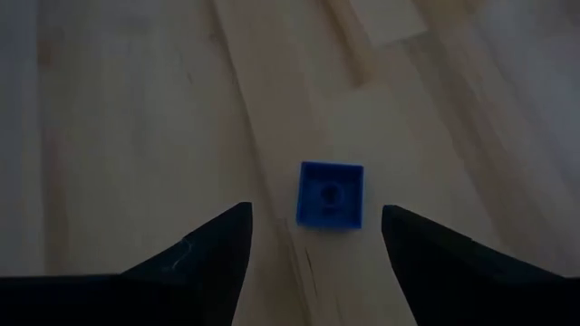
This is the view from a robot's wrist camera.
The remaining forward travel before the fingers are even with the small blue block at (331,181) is 4.7 cm.
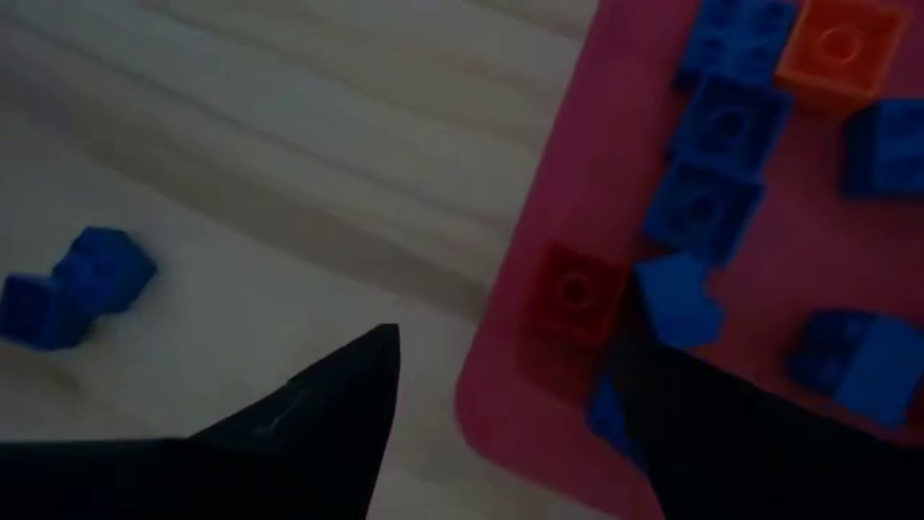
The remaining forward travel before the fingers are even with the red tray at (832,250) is 7.6 cm.
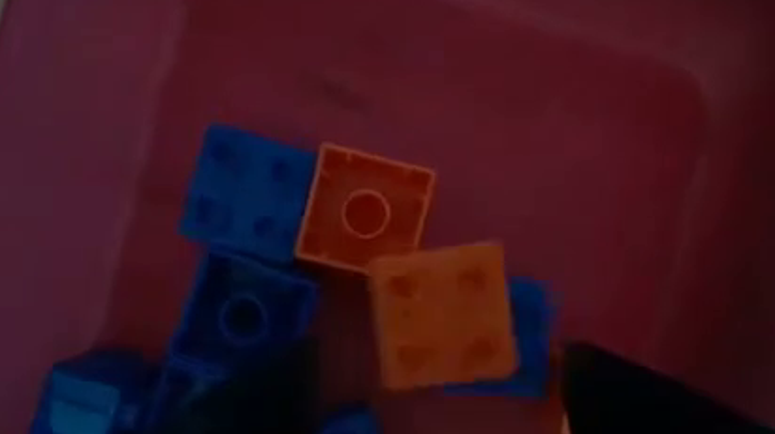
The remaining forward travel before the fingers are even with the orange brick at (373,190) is 6.9 cm.
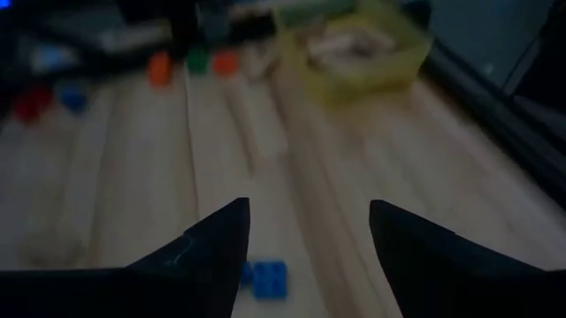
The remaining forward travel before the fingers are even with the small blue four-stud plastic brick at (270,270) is 13.1 cm.
